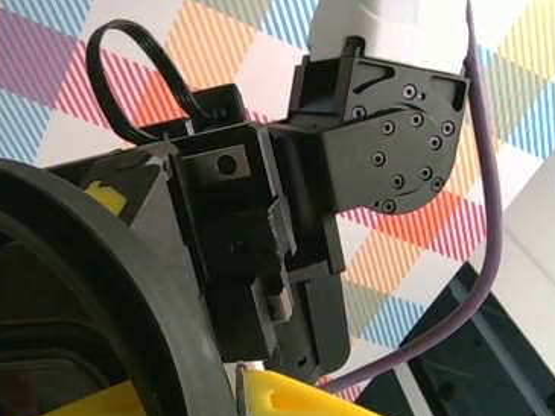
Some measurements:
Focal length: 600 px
> For this image, is the surface at (23, 406) less than 0.046 m away from the camera? Yes or no?
no
> Along the viewing direction, how far away is the surface at (368, 157)?
approximately 0.247 m
> What depth does the camera see the surface at (31, 52) at?
approximately 0.608 m
> Is distance camera to the surface at (263, 70) smaller than 1.5 m? Yes or no?
yes
> What's the additional depth of the surface at (511, 154) compared with the surface at (6, 366)?
approximately 0.682 m
> How far is the surface at (161, 410) from where the picture was taken?
approximately 0.071 m
> Calculate the distance from the surface at (161, 410) to the surface at (511, 154).
approximately 0.784 m
